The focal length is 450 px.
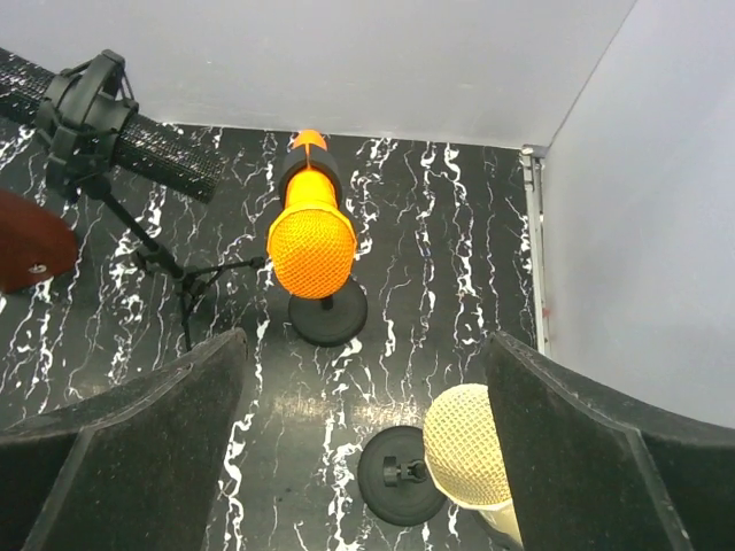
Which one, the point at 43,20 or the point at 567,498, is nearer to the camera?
the point at 567,498

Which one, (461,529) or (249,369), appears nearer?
(461,529)

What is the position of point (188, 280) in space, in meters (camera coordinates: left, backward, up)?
(0.228, -0.571, -0.001)

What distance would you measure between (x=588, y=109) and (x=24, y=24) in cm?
78.3

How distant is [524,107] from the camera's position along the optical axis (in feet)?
2.26

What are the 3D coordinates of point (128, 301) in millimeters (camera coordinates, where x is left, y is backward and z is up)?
(342, -636, -30)

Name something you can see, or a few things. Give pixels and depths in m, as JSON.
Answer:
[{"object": "orange microphone", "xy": [311, 235], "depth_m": 0.232}]

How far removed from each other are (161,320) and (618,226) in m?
0.60

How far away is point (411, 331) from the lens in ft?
2.07

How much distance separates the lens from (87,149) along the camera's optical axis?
26.9 cm

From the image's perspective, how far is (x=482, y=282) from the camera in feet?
2.18

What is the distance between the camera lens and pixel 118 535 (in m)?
0.07

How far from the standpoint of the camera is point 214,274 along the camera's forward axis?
0.63 metres

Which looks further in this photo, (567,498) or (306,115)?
(306,115)

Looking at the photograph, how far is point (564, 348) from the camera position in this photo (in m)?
0.61

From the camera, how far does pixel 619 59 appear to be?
1.788 feet

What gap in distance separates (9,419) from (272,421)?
1.105ft

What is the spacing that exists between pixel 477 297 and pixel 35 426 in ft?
2.04
